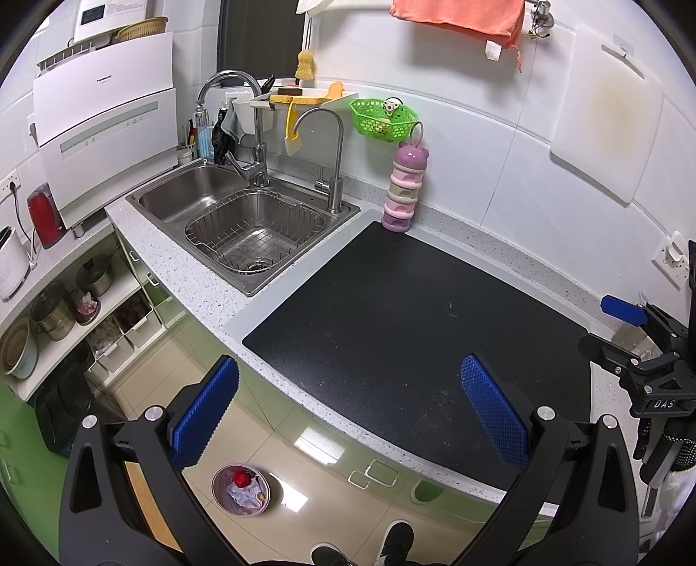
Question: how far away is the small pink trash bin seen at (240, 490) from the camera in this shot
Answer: about 0.727 m

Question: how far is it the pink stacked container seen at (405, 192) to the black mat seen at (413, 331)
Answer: about 0.320 m

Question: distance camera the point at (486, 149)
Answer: about 0.492 m

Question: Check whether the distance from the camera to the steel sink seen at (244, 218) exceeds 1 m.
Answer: no

